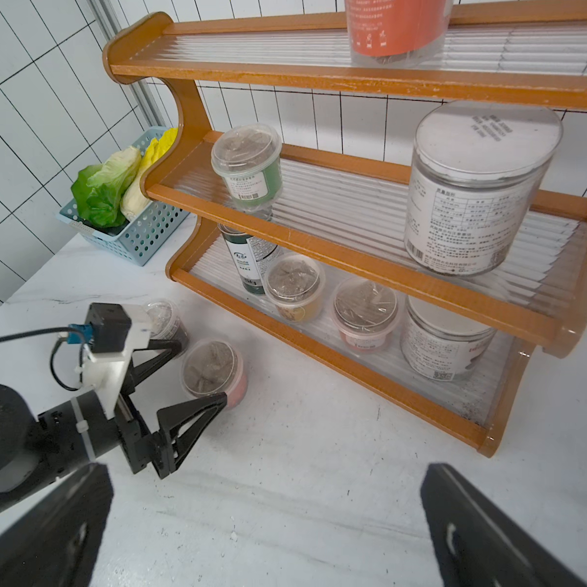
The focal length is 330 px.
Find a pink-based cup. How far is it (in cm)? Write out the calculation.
Pixel: (212, 369)
Edge pixels: (183, 360), (246, 379)
Size in pixels = sqrt((246 - 183)^2 + (379 - 360)^2) = 66 px
Actual size: about 8.4 cm
Distance = focal length * actual size / size in pixels = 330 * 8.4 / 66 = 42.0 cm
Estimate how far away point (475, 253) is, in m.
0.253
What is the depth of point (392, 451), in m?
0.356
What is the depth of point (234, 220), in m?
0.385
